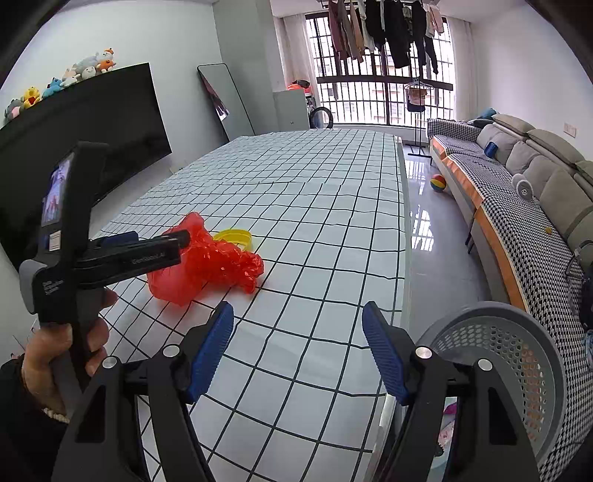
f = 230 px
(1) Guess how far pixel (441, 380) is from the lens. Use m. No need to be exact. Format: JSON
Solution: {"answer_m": 0.06}
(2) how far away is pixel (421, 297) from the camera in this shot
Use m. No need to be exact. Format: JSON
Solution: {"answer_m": 1.05}
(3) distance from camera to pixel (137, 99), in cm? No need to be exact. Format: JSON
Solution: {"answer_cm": 101}
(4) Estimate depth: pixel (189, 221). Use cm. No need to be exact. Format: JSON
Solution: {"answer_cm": 25}
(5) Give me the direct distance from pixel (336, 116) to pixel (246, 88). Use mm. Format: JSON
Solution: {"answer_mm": 2016}
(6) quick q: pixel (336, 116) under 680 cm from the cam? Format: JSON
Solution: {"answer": true}
